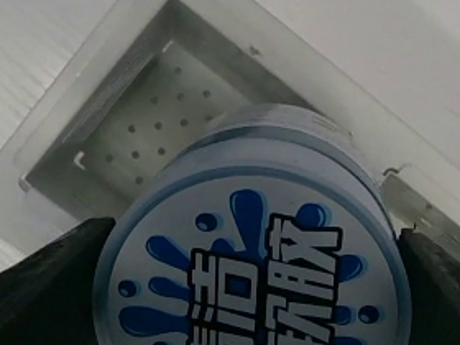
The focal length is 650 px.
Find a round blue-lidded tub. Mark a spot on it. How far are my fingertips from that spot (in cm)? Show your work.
Where the fingertips would meet: pixel (254, 240), depth ≈ 14.9 cm
Round blue-lidded tub: pixel (253, 286), depth ≈ 12.2 cm
Ahead = object depth - fingertip depth = 12.2 - 14.9 = -2.7 cm
Right of the fingertips ≈ 0.1 cm
Down from the fingertips ≈ 0.6 cm
Straight-line distance = √(ahead² + right² + down²) = √((-2.7)² + 0.1² + 0.6²) = 2.8 cm
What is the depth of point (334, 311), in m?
0.122
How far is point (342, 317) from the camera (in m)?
0.122
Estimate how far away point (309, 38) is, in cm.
34.2
